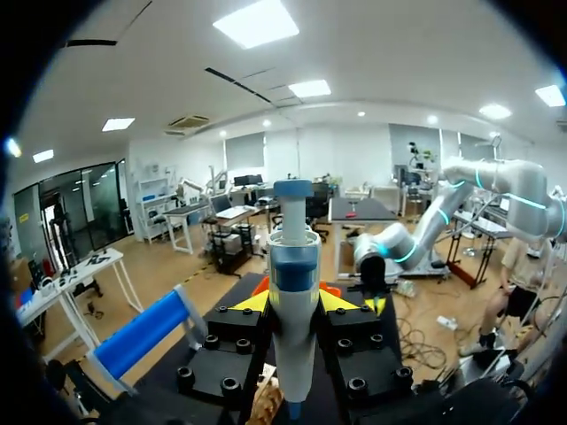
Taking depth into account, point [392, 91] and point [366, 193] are 2.005 meters apart.
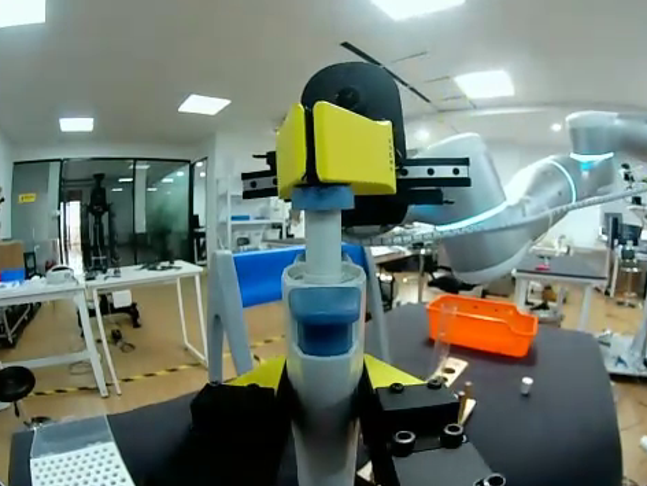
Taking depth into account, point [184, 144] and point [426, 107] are 4.575 meters apart.
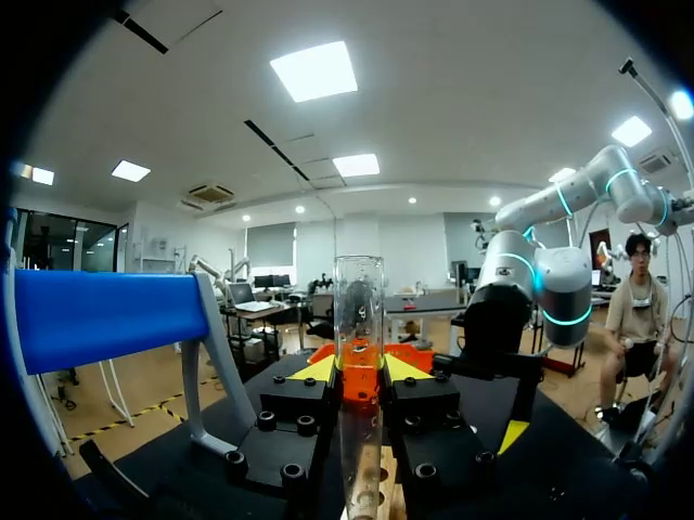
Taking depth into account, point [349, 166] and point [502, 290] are 3.181 meters apart.
